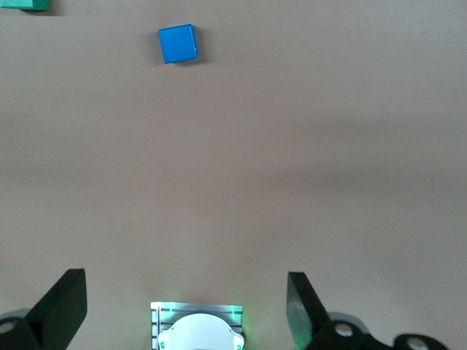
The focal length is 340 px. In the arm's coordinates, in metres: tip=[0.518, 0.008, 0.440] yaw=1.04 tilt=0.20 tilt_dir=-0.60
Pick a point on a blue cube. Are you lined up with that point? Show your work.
Blue cube: at (178, 44)
Spot straight below the gripper: (207, 109)
Gap right in the image: about -0.039 m
Gap up in the image: about 0.107 m
Image right, in the arm's axes = (cos(yaw), sin(yaw)) = (cos(1.04), sin(1.04)) = (0.506, 0.862)
Image up, in the arm's axes = (-sin(yaw), cos(yaw)) = (-0.862, 0.506)
Move = gap right * image right + gap up * image up = -0.039 * (0.506, 0.862) + 0.107 * (-0.862, 0.506) = (-0.112, 0.021) m
Goal = tip + move = (0.518, 0.008) + (-0.112, 0.021) = (0.406, 0.029) m
Distance to move = sqrt((-0.112)^2 + 0.021^2) = 0.114 m
Lined up (within 0.02 m)? 0.114 >= 0.02, so no
